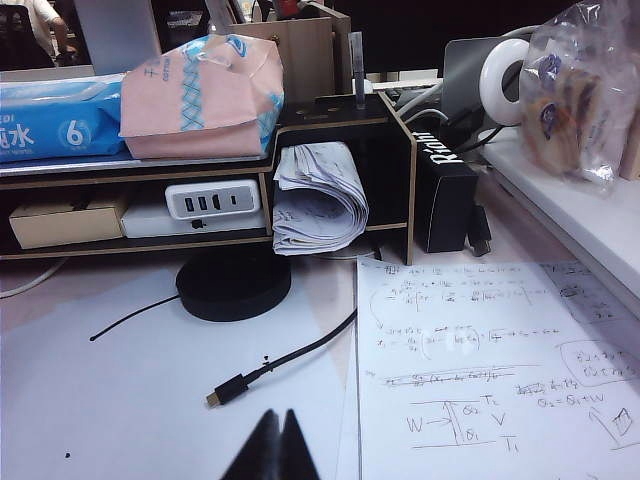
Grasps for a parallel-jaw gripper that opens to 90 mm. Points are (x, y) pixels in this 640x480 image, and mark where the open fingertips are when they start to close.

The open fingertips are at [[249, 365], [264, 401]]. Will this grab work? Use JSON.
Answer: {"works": true}

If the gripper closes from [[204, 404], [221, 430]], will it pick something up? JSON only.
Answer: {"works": false, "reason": "misses"}

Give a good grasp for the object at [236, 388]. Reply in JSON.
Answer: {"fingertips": [[294, 348], [316, 367]]}

